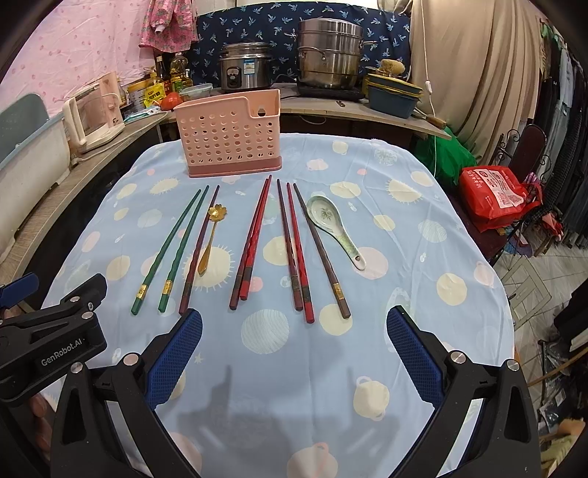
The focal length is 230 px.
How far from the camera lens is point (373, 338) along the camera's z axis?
200 mm

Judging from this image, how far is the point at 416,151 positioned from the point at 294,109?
22.07 inches

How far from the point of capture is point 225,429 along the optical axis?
140 millimetres

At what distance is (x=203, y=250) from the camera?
0.902 feet

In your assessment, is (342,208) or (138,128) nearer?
(342,208)

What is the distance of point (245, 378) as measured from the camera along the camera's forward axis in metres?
0.175

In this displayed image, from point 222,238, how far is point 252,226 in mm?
43

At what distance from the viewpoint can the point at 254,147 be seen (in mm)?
369

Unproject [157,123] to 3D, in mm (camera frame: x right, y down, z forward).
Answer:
(-458, -411, 569)

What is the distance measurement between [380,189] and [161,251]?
355mm

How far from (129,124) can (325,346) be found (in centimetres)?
93.7

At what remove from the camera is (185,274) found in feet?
0.819

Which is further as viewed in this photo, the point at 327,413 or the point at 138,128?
the point at 138,128

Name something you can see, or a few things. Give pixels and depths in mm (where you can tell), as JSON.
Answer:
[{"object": "pink perforated utensil holder", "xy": [230, 138], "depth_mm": 348}, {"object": "red bag", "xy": [495, 191]}, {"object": "white ceramic spoon", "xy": [334, 226], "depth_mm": 303}, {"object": "gold flower spoon", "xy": [209, 239], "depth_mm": 288}, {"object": "rice cooker", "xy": [246, 70], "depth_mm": 750}]

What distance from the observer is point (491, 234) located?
735mm

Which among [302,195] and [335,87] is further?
[335,87]

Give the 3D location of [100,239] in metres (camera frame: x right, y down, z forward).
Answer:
(-0.333, -0.013, 0.282)

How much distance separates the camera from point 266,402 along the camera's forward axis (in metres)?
0.161
